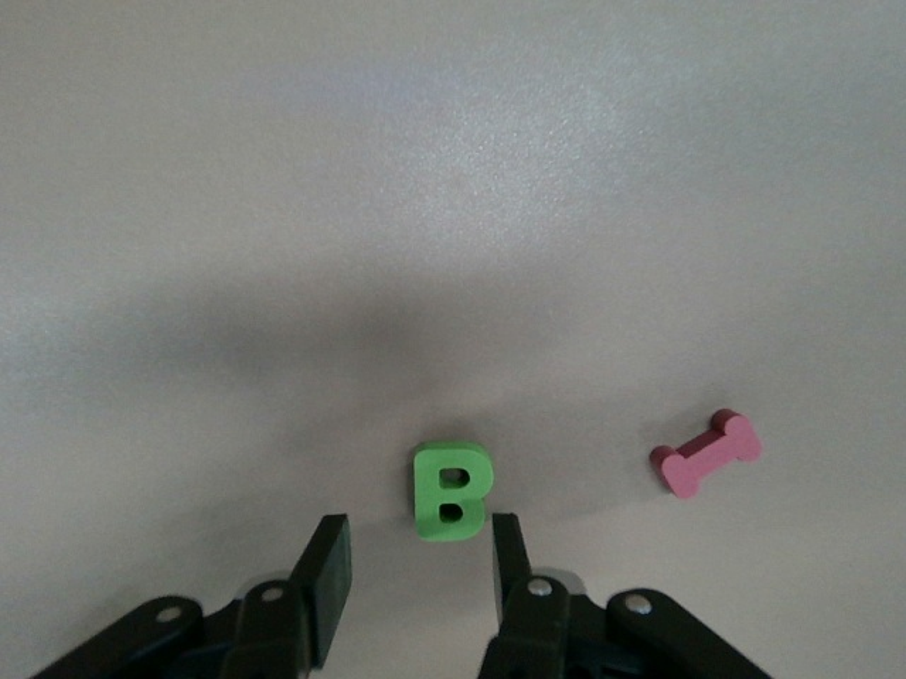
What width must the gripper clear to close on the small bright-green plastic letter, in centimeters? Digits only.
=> 2.3
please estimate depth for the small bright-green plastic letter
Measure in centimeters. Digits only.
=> 17.4
